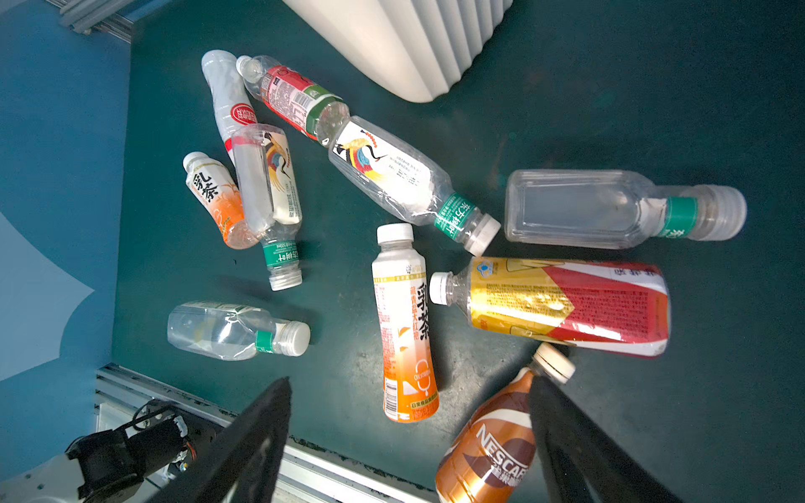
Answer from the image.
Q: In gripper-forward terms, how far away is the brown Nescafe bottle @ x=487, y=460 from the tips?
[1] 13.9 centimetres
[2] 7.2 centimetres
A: [2] 7.2 centimetres
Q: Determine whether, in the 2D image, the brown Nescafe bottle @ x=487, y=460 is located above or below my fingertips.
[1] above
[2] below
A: [2] below
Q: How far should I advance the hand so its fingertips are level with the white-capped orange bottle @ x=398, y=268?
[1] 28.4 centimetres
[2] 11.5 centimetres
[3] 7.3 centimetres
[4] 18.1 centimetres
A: [4] 18.1 centimetres
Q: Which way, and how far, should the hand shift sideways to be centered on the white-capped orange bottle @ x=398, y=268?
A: left 0.4 centimetres
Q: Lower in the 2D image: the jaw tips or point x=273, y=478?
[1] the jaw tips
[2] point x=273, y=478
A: [2] point x=273, y=478
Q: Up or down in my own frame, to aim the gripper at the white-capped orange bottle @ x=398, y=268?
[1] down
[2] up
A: [1] down
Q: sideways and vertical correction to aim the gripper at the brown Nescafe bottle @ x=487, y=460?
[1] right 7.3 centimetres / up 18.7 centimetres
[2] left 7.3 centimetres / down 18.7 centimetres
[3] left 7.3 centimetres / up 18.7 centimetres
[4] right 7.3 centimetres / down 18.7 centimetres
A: [4] right 7.3 centimetres / down 18.7 centimetres
